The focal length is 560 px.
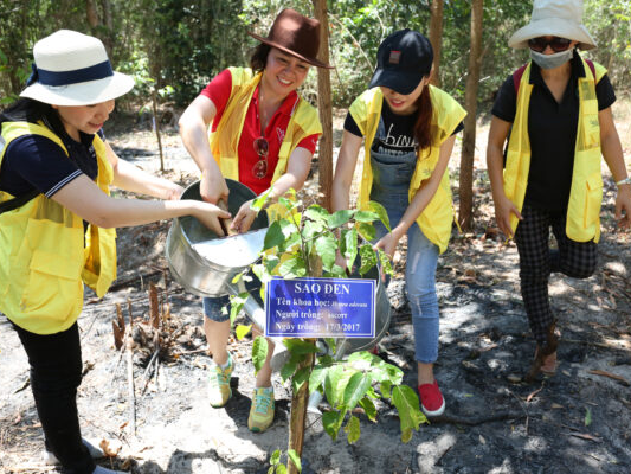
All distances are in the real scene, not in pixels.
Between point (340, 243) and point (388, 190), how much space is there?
1.21 m

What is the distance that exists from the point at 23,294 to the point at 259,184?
1088 mm

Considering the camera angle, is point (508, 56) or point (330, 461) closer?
point (330, 461)

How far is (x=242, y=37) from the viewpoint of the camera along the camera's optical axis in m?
13.9

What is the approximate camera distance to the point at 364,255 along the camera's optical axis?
156cm

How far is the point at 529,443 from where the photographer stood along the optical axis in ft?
8.27

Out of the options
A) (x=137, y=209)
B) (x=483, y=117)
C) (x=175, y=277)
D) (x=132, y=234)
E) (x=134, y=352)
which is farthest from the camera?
(x=483, y=117)

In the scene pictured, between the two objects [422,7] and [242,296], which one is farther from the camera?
[422,7]

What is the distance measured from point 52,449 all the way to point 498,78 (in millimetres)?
12965

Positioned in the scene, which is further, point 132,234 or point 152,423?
point 132,234

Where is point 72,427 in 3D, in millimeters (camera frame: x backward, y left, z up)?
(-2193, 949, -743)

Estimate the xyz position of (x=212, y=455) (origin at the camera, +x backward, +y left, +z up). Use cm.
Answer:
(-253, 47, -99)

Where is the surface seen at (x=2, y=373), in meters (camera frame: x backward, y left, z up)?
(-3.22, 1.79, -0.79)

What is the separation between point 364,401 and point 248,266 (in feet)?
2.37

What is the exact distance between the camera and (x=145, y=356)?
3.26 m

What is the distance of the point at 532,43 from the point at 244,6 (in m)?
10.0

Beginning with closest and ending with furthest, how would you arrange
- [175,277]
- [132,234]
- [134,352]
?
[175,277] → [134,352] → [132,234]

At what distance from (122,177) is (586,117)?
208 centimetres

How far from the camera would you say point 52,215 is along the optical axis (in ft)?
6.40

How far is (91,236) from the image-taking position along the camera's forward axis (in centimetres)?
222

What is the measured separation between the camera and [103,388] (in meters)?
3.03

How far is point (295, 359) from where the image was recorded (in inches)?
63.8

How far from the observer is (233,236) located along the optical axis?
6.77 feet
